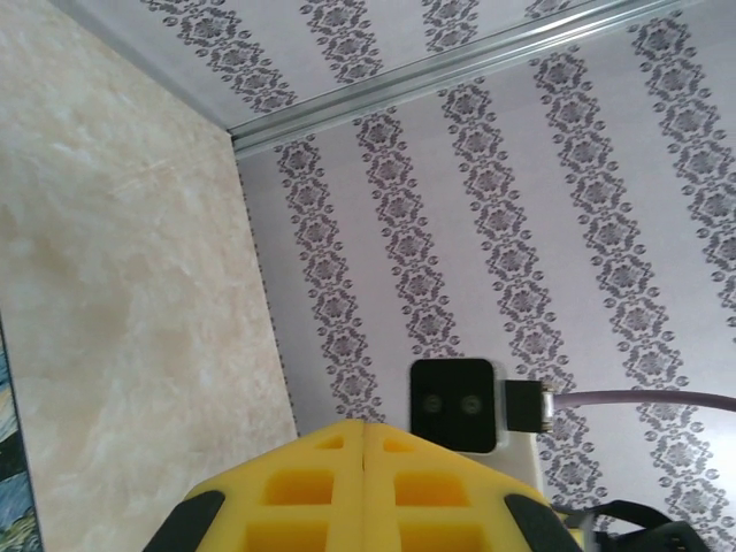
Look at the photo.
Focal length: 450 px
| camera-to-spot at x=248, y=289 distance | 581 millimetres |
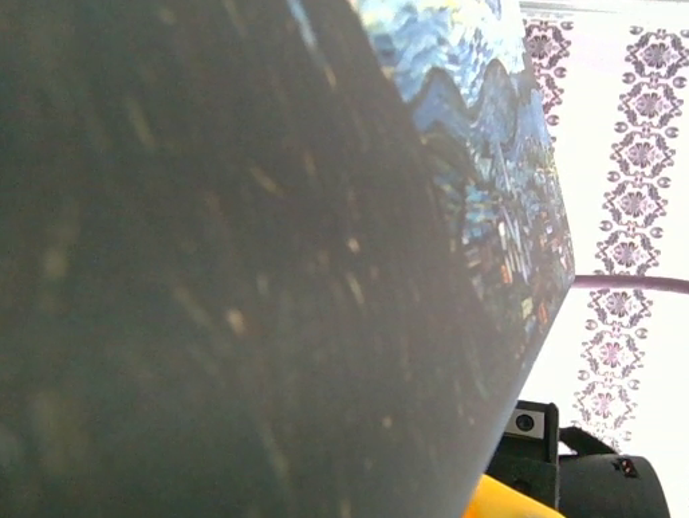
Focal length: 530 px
| camera-to-spot at x=681, y=175 distance | 624 millimetres |
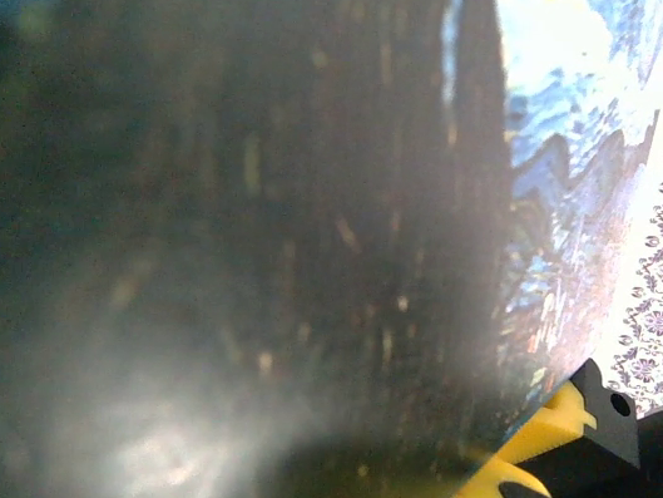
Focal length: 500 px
| camera-to-spot at x=654, y=447 distance | 121 millimetres |
